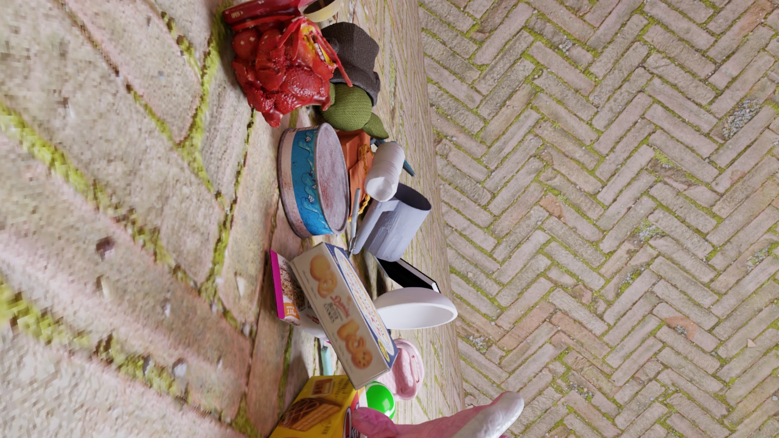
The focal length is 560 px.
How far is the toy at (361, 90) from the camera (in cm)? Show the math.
Edges: (342, 21), (354, 130)
Actual size ≈ 15.1 cm
Apparent size = √((354 − 342)² + (130 − 21)²) = 110 px
Depth = focal length × actual size ÷ apparent size = 560 × 15.1 ÷ 110 = 76.9 cm
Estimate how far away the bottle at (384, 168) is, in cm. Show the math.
Edges: (393, 141), (377, 200)
Actual size ≈ 8.7 cm
Apparent size = √((393 − 377)² + (200 − 141)²) = 61 px
Depth = focal length × actual size ÷ apparent size = 560 × 8.7 ÷ 61 = 79.9 cm
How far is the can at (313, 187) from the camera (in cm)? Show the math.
Edges: (305, 127), (321, 235)
Actual size ≈ 12.8 cm
Apparent size = √((321 − 305)² + (235 − 127)²) = 109 px
Depth = focal length × actual size ÷ apparent size = 560 × 12.8 ÷ 109 = 65.8 cm
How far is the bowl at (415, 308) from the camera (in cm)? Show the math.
Edges: (376, 311), (453, 304)
Actual size ≈ 12.6 cm
Apparent size = √((453 − 376)² + (311 − 304)²) = 77 px
Depth = focal length × actual size ÷ apparent size = 560 × 12.6 ÷ 77 = 91.6 cm
